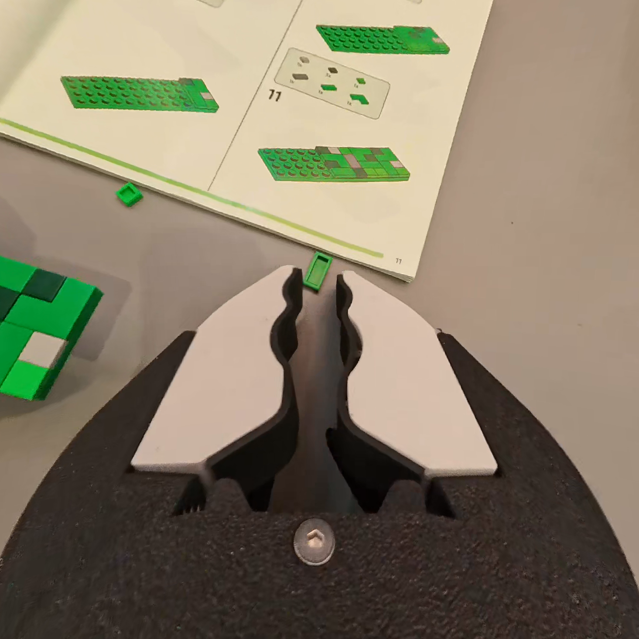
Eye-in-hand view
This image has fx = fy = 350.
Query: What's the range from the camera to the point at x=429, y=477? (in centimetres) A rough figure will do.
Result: 6
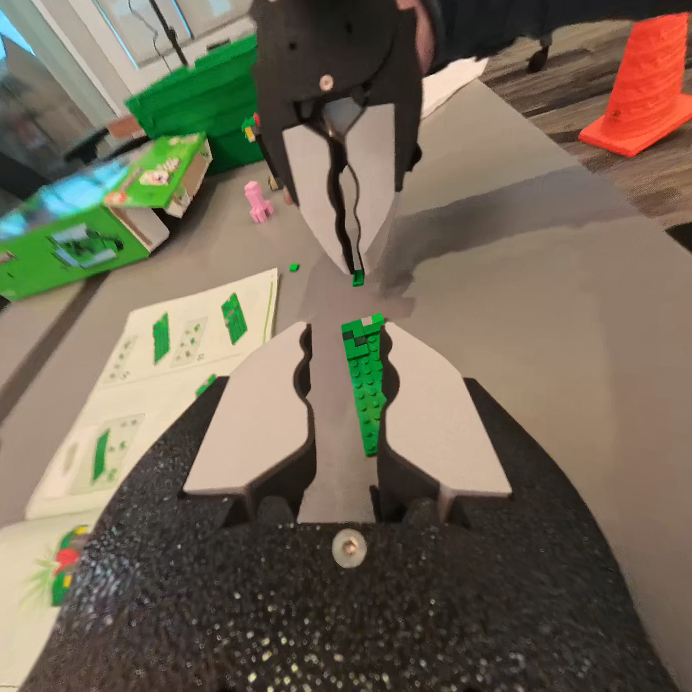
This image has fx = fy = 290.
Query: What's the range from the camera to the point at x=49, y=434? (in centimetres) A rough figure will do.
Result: 25
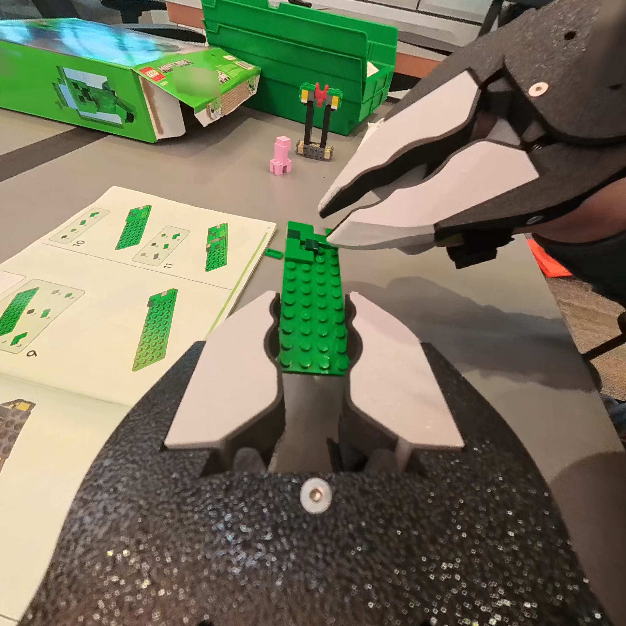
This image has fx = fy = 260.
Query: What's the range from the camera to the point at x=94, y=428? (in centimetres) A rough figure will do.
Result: 13
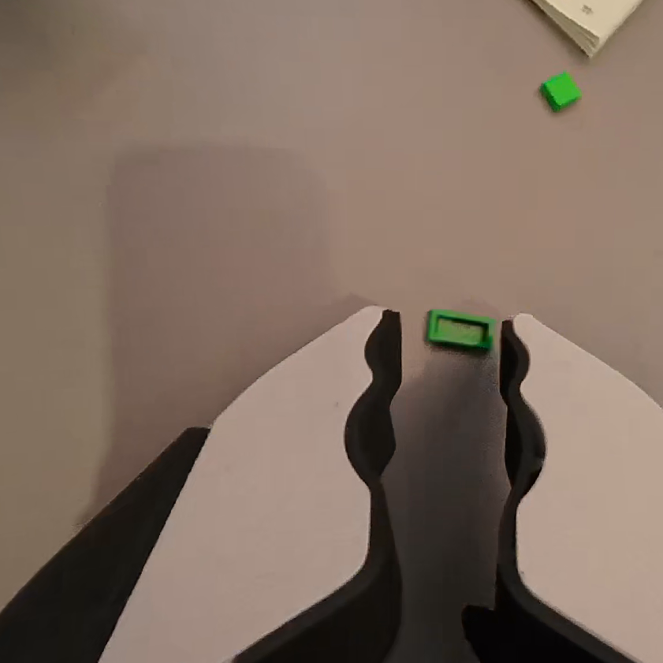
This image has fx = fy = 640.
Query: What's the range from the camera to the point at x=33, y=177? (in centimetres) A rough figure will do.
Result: 15
